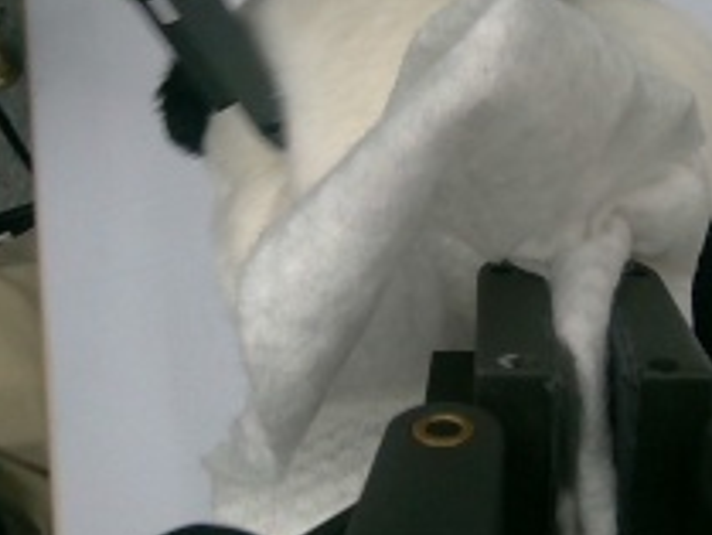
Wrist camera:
Query: depth check: the white wipe @ [447, 189] vs the spot at pixel [131, 294], which is farther
(a) the spot at pixel [131, 294]
(b) the white wipe @ [447, 189]
Result: a
Query: I'd like to know how much farther the spot at pixel [114, 424] is than the spot at pixel [556, 206] from where the camera is.
(a) 18.3 cm
(b) 6.0 cm
(c) 10.5 cm
(d) 31.9 cm
Result: a
Query: Of the spot at pixel [591, 376] and the spot at pixel [100, 437], is the latter farther from the camera?
(a) Yes
(b) No
Result: a
Query: I'd like to know the distance between the white wipe @ [447, 189] and the spot at pixel [352, 287].
(a) 3.1 cm
(b) 1.6 cm
Result: b
